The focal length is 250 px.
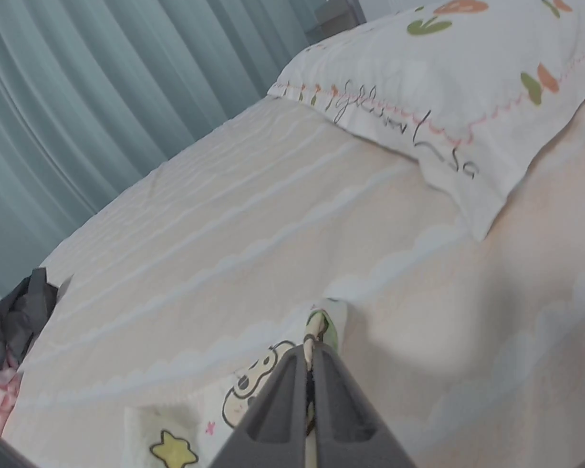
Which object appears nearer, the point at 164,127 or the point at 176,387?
the point at 176,387

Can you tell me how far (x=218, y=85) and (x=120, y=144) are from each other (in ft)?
1.93

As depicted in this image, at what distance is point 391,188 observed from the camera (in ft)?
0.55

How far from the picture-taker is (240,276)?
0.18 meters

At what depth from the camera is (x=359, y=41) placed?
240 mm

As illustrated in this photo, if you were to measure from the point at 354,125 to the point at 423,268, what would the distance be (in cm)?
17.6

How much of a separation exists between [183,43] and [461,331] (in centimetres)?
133.5

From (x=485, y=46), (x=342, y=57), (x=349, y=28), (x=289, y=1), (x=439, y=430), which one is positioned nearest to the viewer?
(x=439, y=430)

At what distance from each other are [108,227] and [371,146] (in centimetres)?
69.7

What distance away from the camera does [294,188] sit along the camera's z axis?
9.34 inches

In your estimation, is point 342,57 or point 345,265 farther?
point 342,57

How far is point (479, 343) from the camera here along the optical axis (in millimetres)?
79

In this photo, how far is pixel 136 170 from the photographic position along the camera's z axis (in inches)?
45.72

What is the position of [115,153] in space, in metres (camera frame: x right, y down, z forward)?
(-0.924, -0.402, 1.085)

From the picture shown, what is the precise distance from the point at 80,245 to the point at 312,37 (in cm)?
131.5

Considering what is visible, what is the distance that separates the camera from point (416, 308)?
0.10 meters

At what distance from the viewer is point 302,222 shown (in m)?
0.19

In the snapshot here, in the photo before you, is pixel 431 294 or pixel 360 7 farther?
pixel 360 7

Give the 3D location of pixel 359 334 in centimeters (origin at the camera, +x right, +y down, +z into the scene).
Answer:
(3.1, 4.7, 10.9)

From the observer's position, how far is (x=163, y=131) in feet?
3.58

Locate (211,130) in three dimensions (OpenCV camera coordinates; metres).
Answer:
(-0.411, -0.517, 1.149)

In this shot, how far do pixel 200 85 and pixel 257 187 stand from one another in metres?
1.06

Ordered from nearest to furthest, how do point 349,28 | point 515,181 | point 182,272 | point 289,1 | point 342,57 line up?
point 515,181
point 182,272
point 342,57
point 349,28
point 289,1
